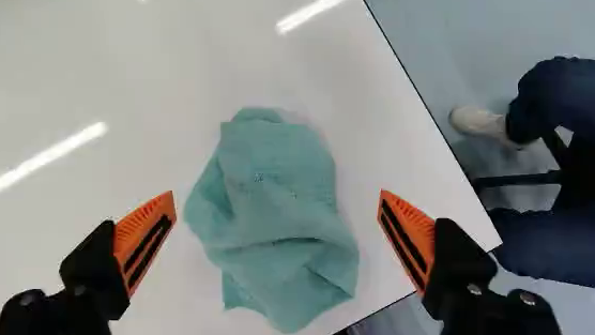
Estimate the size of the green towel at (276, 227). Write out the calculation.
Physical span ≈ 23.2 cm
Opposite edges: (227, 122), (317, 315)
Span in pixels = √((317 − 227)² + (315 − 122)²) = 213 px
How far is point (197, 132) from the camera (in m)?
0.309
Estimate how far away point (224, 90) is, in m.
0.308
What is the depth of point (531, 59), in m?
1.027
